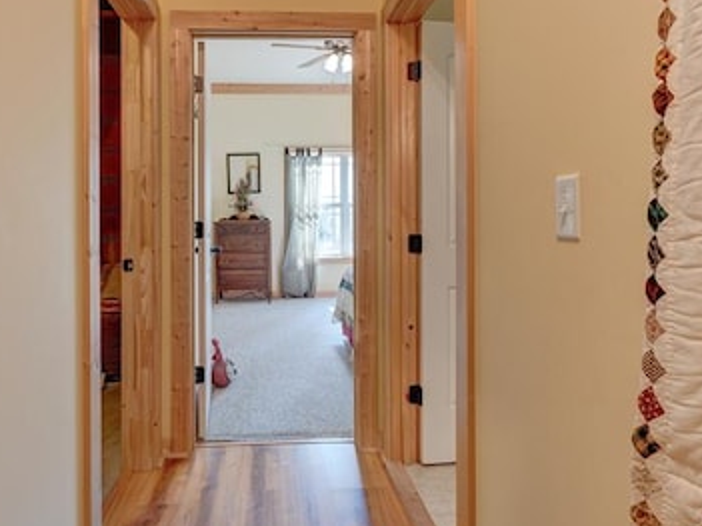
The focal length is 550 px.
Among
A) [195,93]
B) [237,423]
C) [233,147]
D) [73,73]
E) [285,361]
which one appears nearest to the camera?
[73,73]

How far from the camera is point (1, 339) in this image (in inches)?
40.5

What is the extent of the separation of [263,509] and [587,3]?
204cm

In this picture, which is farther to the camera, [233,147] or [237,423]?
[233,147]

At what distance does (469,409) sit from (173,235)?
5.24ft

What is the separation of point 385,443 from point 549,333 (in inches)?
67.4

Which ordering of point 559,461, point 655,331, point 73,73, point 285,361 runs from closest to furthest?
point 655,331
point 559,461
point 73,73
point 285,361

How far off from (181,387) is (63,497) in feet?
3.95

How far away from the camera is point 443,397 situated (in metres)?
2.64

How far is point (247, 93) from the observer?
21.9 feet

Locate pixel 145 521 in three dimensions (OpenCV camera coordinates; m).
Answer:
(-0.80, 0.98, 2.11)

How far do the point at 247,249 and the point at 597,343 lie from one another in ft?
19.2

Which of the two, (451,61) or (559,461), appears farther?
(451,61)

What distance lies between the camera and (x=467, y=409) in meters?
1.56

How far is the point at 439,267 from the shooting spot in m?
2.57

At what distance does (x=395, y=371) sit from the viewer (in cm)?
262

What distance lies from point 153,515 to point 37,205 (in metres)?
1.48

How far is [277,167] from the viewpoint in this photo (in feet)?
22.8

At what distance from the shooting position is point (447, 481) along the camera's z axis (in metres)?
2.51

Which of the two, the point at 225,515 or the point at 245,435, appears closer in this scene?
the point at 225,515

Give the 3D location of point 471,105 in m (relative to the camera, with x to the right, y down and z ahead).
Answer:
(0.31, -0.43, 1.48)

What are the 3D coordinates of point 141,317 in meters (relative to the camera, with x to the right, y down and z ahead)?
(-0.97, 0.24, 2.42)

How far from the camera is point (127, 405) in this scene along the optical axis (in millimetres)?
2465
